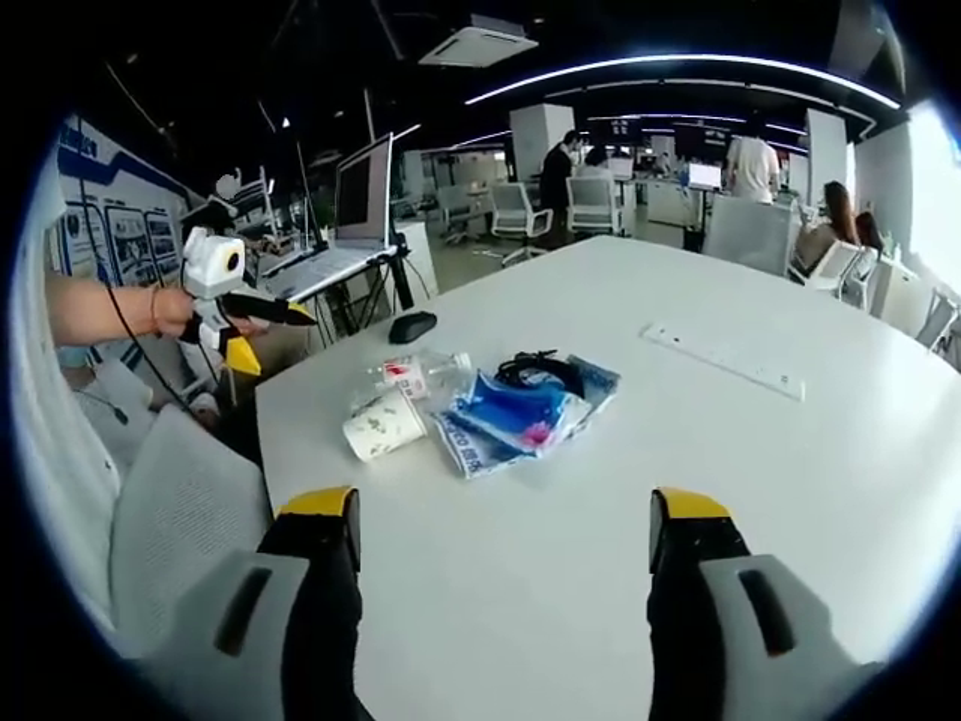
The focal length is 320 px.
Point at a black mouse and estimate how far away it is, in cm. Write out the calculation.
Pixel: (412, 326)
Edges: (389, 335), (436, 319)
Size in the image = sqrt((436 - 389)^2 + (335 - 319)^2) = 50 px
Real size ≈ 9.3 cm
Depth = focal length * real size / size in the image = 320 * 9.3 / 50 = 59.5 cm
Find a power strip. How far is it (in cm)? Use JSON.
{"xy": [715, 353], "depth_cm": 40.5}
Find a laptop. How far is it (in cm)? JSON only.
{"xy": [362, 196], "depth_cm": 60.8}
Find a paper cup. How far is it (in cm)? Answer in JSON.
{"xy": [385, 424], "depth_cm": 31.0}
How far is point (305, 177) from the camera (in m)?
1.15
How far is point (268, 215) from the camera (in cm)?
366.1
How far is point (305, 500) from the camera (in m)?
0.08
